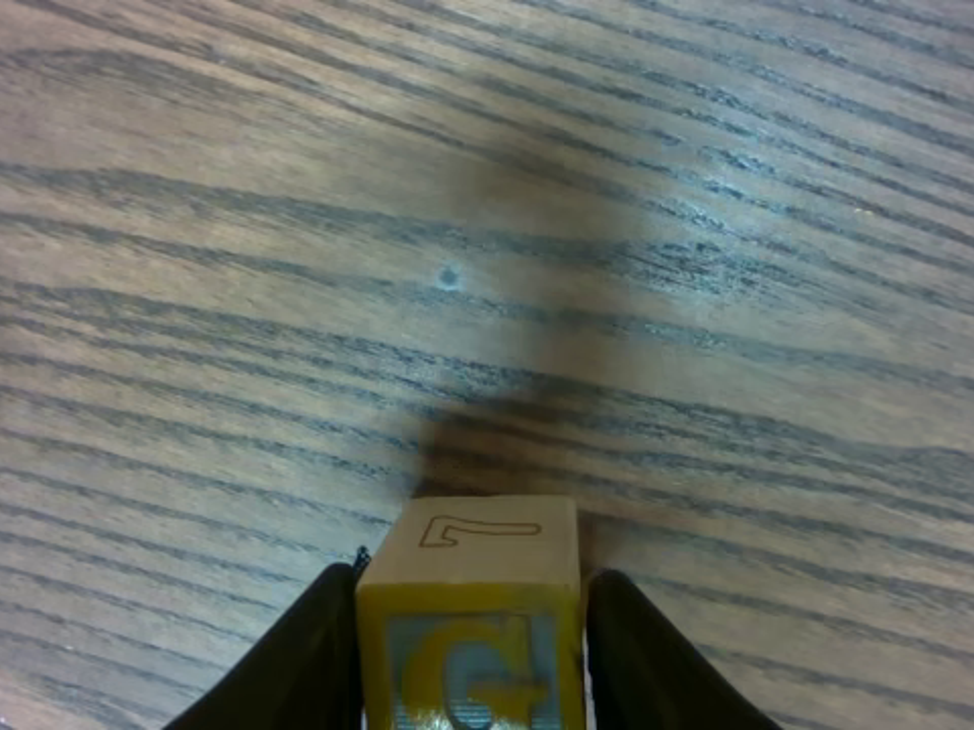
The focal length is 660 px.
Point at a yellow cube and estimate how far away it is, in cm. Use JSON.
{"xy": [469, 585], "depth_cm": 7.9}
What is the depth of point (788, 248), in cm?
10.2
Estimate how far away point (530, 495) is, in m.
0.112
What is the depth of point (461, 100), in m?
0.103
